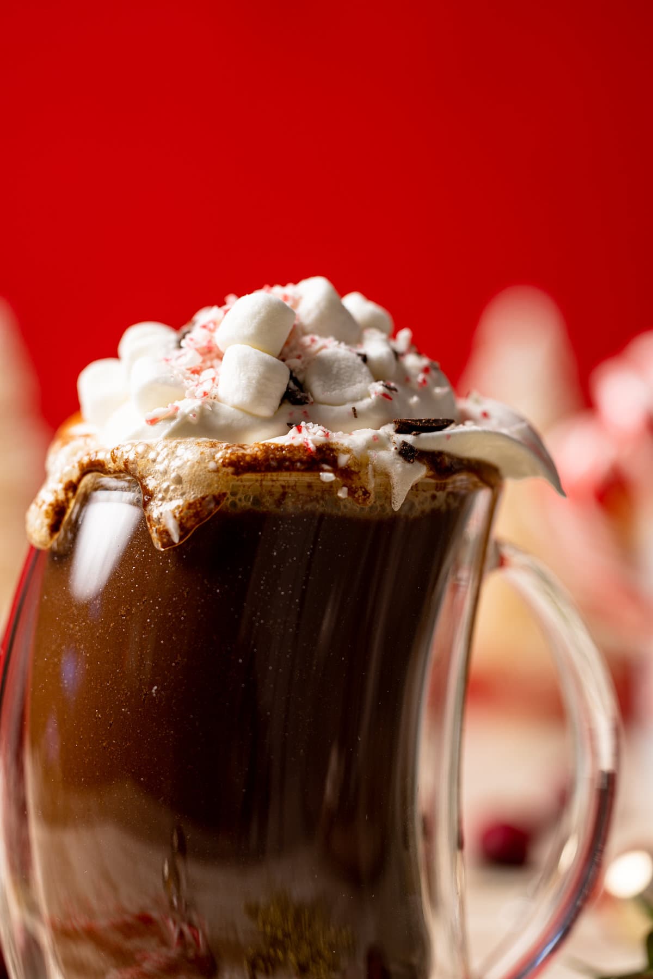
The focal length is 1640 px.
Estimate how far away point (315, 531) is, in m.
0.26
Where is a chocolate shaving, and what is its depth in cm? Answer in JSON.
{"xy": [421, 425], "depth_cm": 26.5}
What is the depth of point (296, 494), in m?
0.26
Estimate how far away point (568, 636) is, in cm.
32.4
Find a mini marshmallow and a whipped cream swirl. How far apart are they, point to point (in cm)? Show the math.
Mini marshmallow: pixel (257, 323), depth ≈ 26.8 cm
Whipped cream swirl: pixel (297, 382), depth ≈ 26.9 cm
Difference in the image plane ≈ 1.2 cm
Depth difference = 26.9 - 26.8 = 0.1 cm
Straight-line distance = √(difference in the image plane² + depth difference²) = √(1.2² + 0.1²) = 1.2 cm
